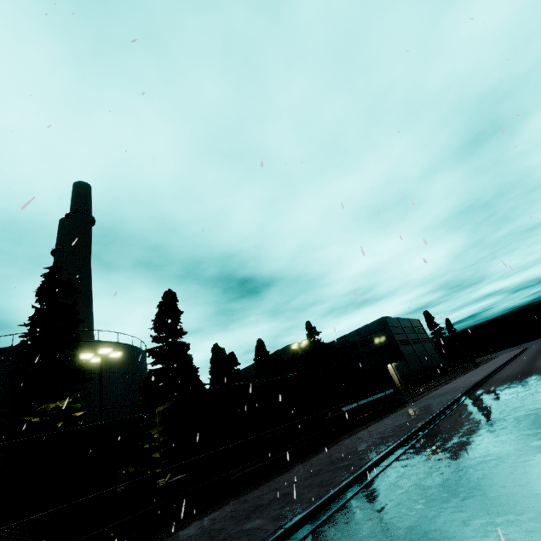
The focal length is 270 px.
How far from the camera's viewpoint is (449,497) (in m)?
6.57

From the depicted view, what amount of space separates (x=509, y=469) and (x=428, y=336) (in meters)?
79.6

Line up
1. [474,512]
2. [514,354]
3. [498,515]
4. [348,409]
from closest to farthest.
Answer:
[498,515] < [474,512] < [348,409] < [514,354]

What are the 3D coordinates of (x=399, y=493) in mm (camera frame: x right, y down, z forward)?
(3648, 6410, 7705)

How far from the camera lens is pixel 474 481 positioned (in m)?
6.95

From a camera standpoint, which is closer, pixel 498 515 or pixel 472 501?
pixel 498 515

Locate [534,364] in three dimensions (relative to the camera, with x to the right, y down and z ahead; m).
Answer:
(28.33, 10.31, 29.20)

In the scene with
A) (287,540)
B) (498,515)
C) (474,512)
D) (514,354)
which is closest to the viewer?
(498,515)

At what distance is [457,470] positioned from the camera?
26.2 feet

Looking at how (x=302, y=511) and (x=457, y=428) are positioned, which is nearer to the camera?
(x=302, y=511)

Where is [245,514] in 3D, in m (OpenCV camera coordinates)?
(-0.86, 8.50, 9.36)

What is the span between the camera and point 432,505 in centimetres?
643

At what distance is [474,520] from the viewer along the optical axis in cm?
532

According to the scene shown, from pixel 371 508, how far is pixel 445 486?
202 centimetres

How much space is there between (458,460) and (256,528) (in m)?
6.68

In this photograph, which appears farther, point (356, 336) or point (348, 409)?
point (356, 336)

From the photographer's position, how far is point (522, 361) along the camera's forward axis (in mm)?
36870

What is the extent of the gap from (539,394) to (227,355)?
41854 millimetres

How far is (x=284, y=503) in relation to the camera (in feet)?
30.1

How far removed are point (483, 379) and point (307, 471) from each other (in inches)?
1041

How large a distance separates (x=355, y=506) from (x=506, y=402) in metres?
12.8

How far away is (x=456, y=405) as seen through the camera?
1874 centimetres

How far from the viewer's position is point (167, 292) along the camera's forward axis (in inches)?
1149
